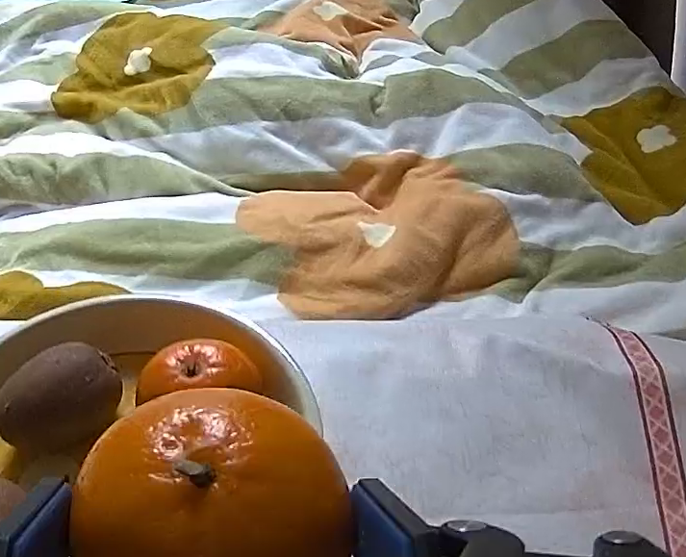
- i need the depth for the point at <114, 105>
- 90.0 centimeters
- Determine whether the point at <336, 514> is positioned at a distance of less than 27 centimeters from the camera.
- yep
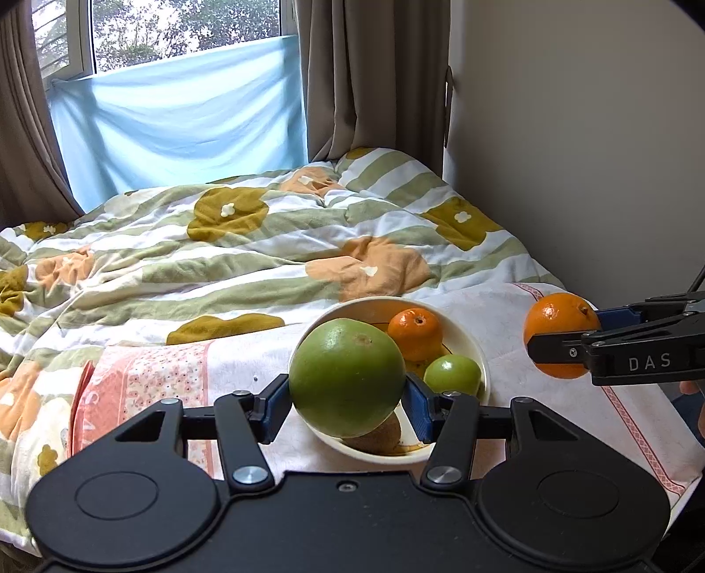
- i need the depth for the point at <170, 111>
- 105.9 centimeters
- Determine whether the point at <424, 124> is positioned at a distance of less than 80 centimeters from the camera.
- nope
